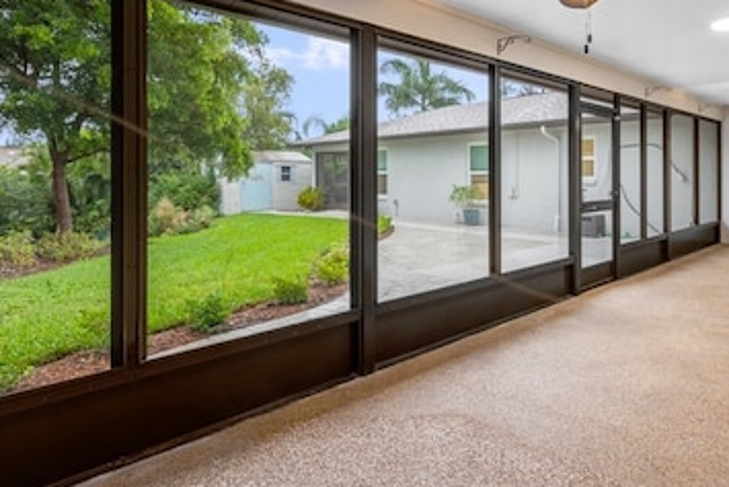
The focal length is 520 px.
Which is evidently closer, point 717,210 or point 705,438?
point 705,438

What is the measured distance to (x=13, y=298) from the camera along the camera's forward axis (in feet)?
8.05

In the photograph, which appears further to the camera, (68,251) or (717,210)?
(717,210)

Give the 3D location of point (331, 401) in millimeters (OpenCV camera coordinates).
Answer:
(-145, 838, 3069)

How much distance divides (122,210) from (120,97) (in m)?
0.49

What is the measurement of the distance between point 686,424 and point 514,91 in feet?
9.62

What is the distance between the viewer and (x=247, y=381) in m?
2.97

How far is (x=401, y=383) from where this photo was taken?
326 cm

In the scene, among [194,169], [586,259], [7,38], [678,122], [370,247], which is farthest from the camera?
[678,122]

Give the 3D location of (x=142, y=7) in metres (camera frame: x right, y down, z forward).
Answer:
(-0.98, -1.08, 2.44)

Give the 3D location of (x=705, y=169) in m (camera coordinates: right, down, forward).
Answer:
(5.53, -1.19, 7.67)

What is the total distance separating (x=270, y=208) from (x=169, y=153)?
662mm

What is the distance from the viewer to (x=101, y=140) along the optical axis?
2499 millimetres

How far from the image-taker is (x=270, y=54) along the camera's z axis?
2.97 m

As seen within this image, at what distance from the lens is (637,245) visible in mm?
5981

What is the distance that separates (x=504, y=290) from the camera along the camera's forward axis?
4310mm

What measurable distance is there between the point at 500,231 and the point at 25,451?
124 inches

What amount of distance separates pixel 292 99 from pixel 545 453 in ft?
7.43

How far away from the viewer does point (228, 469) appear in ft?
8.13

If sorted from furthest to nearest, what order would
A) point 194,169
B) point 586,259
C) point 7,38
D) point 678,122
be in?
point 678,122 > point 586,259 > point 194,169 > point 7,38

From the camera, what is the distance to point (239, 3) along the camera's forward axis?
2735mm

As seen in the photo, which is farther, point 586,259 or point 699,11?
point 586,259

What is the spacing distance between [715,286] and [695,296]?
0.62 m
